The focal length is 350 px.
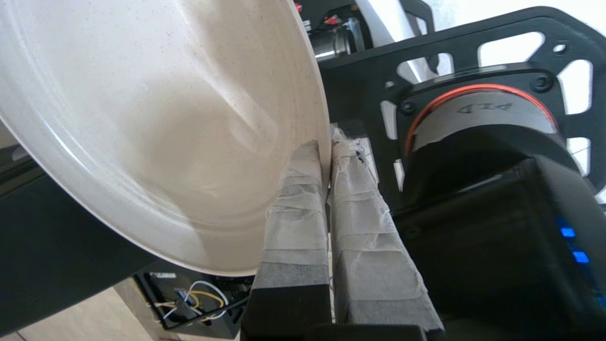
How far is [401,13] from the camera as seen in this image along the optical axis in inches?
30.47

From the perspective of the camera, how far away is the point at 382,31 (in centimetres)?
79.1

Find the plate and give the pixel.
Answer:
(127, 112)

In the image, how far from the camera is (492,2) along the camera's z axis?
0.902 m

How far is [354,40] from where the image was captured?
0.825 m

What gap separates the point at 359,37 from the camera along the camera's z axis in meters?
0.824

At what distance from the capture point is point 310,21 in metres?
0.824
